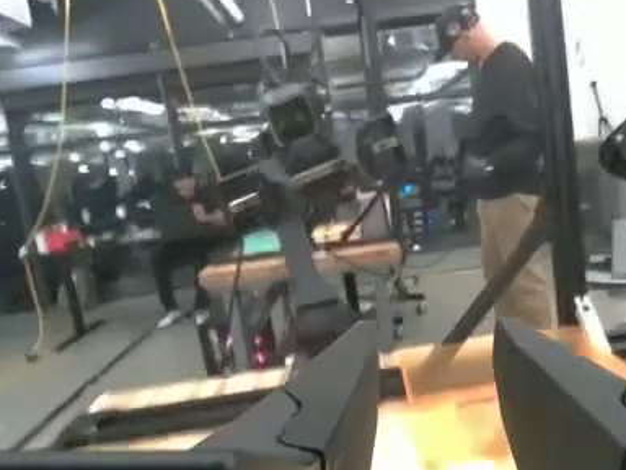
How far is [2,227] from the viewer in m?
4.89

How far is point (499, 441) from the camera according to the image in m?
0.55

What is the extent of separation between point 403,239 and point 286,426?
6.940 feet

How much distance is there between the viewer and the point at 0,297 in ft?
16.54

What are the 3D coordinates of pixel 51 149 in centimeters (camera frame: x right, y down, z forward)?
(-211.4, -69.8, 470.0)

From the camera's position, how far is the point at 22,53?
458.0 centimetres

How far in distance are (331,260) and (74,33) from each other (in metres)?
3.50

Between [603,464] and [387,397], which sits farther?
[387,397]

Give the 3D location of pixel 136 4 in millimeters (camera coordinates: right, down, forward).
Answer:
(-1343, -1784, 4367)

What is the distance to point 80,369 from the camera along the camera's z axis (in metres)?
4.03

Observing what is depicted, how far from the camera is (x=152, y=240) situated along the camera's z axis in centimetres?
472.7

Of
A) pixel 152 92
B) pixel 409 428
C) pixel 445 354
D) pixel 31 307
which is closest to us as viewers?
pixel 409 428

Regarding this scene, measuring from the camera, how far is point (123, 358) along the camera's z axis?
413.0 centimetres

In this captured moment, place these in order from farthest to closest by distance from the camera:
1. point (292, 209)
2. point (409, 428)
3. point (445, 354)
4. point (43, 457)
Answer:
point (445, 354)
point (409, 428)
point (292, 209)
point (43, 457)

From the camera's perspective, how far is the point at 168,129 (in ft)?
14.81

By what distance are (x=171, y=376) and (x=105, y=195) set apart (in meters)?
1.88

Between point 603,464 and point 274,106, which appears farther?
point 274,106

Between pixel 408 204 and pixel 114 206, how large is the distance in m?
3.24

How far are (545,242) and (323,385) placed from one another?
2.339ft

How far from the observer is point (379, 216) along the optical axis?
7.487ft

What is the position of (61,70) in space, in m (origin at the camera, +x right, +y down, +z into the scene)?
(-1.974, -1.301, 4.564)

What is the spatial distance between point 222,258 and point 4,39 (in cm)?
331.6

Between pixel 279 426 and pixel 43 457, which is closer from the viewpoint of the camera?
pixel 43 457
